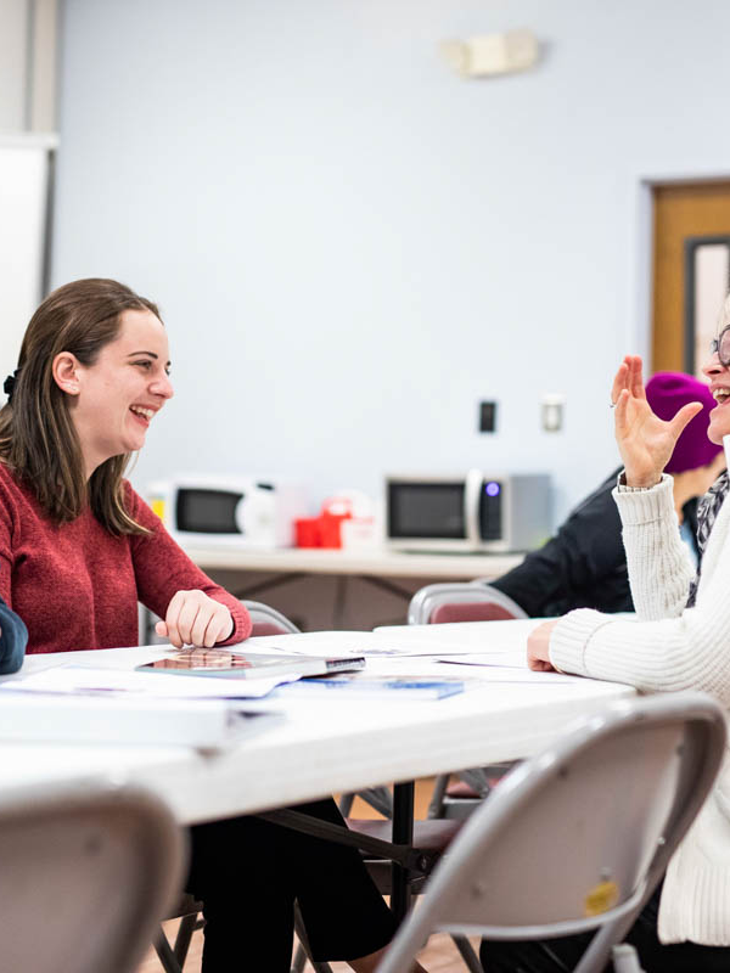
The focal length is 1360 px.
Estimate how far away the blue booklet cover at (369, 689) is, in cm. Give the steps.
Endpoints: (280, 686), (464, 689)
Physical span ≈ 17.9 cm
Span in pixels = sqrt((464 - 280)^2 + (689 - 686)^2) = 184 px
Distance from the camera = focal length * physical span / span in pixels = 1360 * 17.9 / 184 = 132.3 cm
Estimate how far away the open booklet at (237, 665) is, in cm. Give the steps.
Endpoints: (159, 659), (354, 671)
Physical span ≈ 21.3 cm
Span in pixels = sqrt((354 - 159)^2 + (671 - 659)^2) = 195 px
Distance from the camera = focal length * physical span / span in pixels = 1360 * 21.3 / 195 = 148.6 cm
